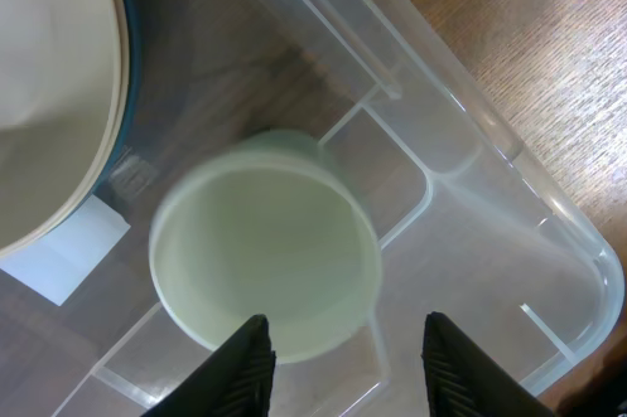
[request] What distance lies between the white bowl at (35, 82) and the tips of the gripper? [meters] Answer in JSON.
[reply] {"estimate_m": 0.21}
